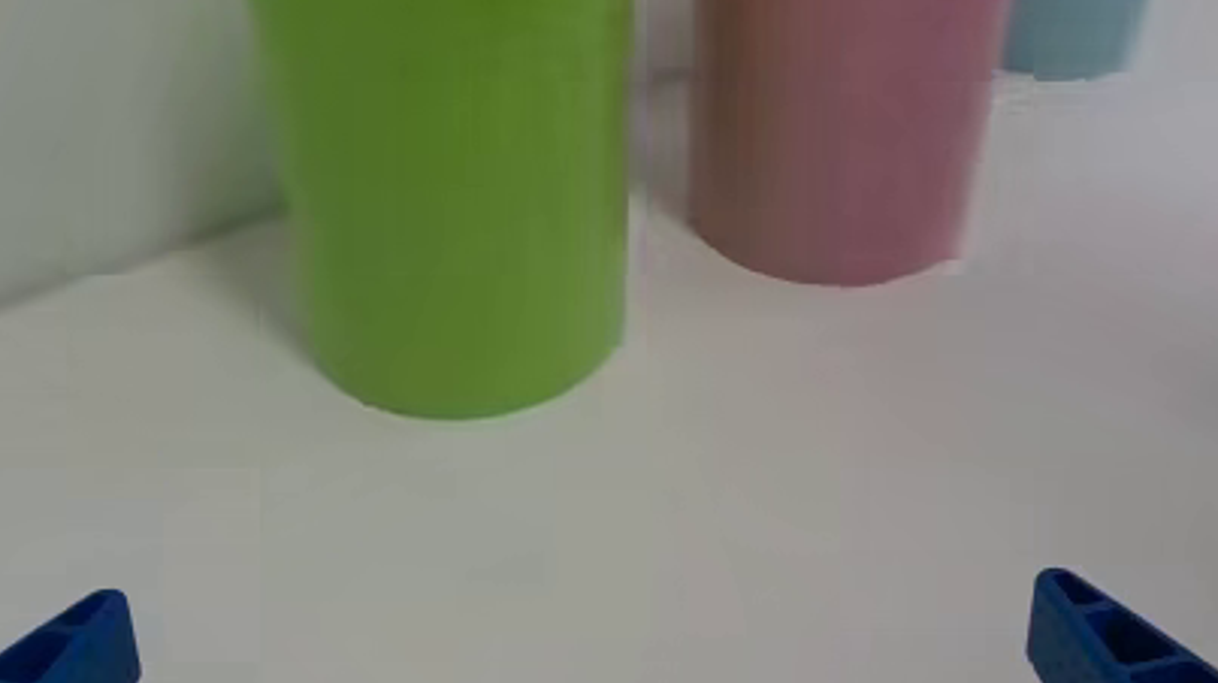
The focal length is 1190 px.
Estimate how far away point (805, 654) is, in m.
0.408
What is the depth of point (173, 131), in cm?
60.5
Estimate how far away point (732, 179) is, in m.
0.599
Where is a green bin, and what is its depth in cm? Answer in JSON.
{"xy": [445, 55], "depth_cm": 41.9}
